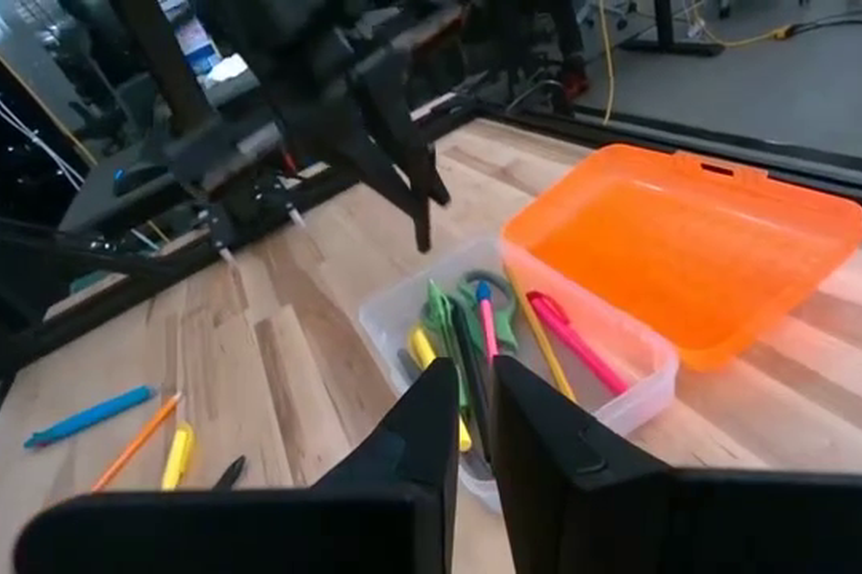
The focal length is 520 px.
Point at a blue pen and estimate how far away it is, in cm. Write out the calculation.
Position in the image: (107, 408)
Edge pixels: (24, 447), (151, 389)
Size in the image = √((151 - 24)² + (447 - 389)²) = 140 px
Physical size ≈ 13.8 cm
Depth = focal length · physical size / size in the image = 520 · 13.8 / 140 = 51.3 cm
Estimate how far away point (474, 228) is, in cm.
52.2
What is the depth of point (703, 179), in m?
0.38
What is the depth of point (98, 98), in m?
3.25
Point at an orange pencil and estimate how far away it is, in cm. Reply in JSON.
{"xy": [166, 408], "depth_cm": 46.5}
